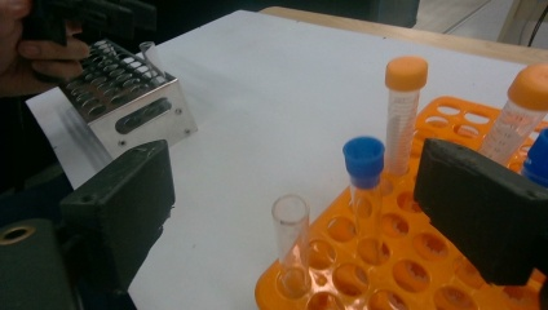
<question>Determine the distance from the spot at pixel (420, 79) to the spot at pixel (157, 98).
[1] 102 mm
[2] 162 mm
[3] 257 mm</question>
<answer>3</answer>
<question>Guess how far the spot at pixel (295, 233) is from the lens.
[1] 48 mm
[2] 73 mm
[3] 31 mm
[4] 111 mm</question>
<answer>4</answer>
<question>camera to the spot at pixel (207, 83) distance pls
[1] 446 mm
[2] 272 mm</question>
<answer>1</answer>
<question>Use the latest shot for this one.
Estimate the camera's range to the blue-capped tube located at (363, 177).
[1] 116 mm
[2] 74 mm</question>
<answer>1</answer>
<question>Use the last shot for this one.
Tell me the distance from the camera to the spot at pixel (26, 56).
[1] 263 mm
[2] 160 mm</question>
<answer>1</answer>
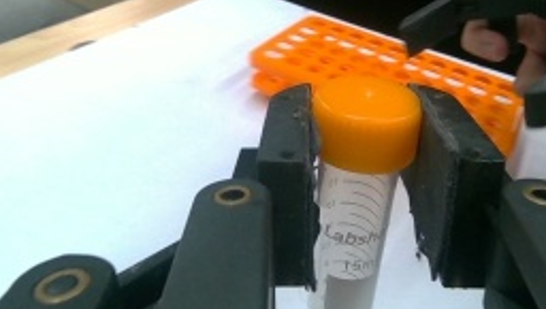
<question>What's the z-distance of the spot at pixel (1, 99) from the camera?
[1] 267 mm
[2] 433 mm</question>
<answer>2</answer>
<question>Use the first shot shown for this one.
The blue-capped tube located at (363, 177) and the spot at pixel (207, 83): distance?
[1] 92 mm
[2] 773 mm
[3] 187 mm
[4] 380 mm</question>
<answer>4</answer>
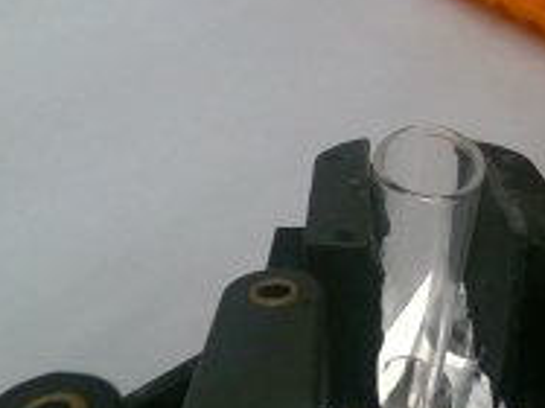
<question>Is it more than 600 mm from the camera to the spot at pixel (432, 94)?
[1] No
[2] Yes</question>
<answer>1</answer>
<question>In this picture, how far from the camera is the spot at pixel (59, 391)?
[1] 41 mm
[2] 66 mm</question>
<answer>2</answer>
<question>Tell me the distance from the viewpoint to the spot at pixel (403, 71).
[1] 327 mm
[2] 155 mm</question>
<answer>1</answer>
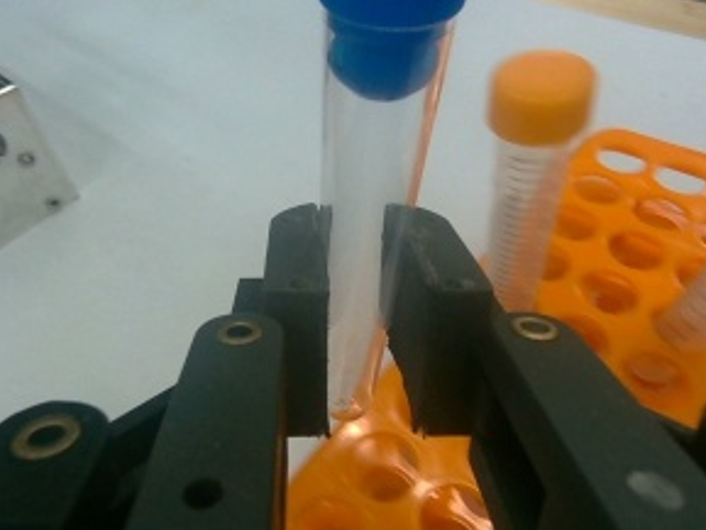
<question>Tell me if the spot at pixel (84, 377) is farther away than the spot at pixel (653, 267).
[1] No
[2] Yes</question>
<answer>2</answer>
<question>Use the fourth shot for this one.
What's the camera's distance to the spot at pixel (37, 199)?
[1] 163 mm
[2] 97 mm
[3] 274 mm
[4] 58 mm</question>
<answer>3</answer>
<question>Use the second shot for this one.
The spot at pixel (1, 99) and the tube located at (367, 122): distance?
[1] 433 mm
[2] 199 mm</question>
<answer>1</answer>
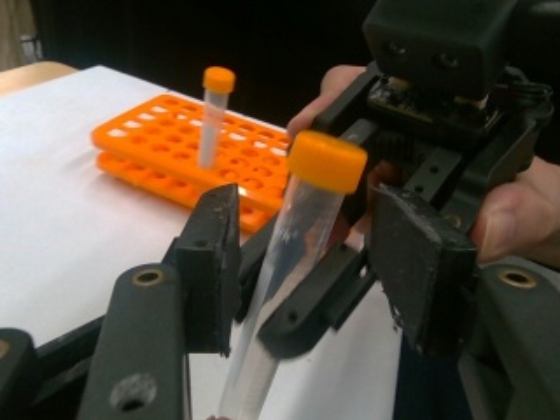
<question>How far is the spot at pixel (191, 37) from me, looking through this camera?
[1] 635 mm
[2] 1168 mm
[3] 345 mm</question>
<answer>2</answer>
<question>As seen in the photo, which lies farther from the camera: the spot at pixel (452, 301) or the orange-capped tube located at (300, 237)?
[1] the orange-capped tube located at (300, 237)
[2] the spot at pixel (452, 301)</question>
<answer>1</answer>
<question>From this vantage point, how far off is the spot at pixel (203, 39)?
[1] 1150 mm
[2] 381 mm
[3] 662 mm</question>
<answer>1</answer>
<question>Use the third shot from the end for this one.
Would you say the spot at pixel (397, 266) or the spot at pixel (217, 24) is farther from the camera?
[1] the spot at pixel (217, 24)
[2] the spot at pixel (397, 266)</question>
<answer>1</answer>
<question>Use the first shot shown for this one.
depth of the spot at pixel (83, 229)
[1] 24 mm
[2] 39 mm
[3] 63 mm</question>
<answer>3</answer>
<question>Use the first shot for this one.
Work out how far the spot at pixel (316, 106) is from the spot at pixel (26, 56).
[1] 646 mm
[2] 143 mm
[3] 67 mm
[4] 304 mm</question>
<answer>4</answer>
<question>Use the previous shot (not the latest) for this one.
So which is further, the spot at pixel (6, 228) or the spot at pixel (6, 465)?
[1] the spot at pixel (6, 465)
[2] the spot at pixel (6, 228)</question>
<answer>2</answer>
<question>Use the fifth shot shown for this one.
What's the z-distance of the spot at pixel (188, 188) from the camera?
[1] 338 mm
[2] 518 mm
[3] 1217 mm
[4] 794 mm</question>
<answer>1</answer>
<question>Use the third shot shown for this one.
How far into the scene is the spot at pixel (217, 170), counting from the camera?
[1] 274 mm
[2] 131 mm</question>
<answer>1</answer>
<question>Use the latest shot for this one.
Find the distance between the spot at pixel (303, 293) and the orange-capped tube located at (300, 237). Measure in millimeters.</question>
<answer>17 mm</answer>
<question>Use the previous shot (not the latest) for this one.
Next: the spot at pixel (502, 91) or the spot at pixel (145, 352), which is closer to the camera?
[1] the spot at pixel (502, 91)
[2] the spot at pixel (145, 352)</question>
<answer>1</answer>
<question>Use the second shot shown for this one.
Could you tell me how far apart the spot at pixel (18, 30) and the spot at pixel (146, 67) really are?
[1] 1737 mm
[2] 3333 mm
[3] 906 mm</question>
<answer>1</answer>
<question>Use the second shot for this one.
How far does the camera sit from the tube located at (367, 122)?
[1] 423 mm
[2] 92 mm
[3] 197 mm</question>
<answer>2</answer>
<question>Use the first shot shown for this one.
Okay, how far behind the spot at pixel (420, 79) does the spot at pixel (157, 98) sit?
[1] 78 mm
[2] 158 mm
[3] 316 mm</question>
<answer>2</answer>
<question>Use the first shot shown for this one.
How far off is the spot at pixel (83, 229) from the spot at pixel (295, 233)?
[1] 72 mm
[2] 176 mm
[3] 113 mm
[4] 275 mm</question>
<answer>1</answer>
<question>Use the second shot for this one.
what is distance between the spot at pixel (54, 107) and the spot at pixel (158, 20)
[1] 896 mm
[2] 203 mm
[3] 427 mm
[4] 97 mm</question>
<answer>2</answer>
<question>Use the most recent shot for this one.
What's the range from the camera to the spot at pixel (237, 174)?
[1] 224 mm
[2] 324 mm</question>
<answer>2</answer>
